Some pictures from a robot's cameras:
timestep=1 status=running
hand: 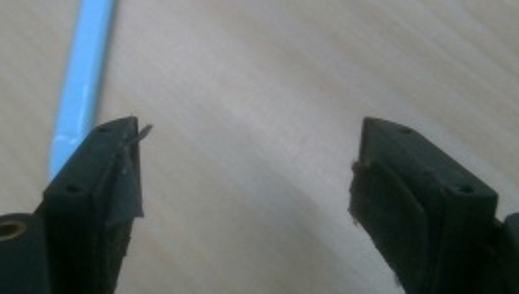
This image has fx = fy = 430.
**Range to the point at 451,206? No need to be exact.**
~3 inches.

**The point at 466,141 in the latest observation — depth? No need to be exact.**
~7 inches.

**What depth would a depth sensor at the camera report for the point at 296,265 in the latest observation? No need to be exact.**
~6 inches.

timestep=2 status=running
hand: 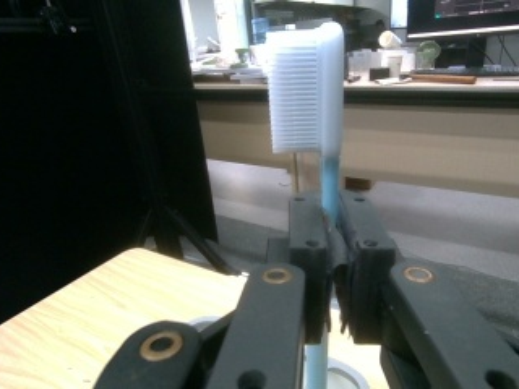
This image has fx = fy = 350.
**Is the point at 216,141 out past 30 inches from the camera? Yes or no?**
Yes.

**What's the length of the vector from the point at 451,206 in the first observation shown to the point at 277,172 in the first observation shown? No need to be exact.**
~4 inches.

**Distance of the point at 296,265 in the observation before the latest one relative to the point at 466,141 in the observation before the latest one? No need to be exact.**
~3 inches.

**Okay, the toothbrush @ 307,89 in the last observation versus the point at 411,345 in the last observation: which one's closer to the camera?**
The point at 411,345 in the last observation.

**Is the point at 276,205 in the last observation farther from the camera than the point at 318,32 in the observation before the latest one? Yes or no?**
Yes.

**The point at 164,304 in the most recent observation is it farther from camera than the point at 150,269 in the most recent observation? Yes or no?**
No.

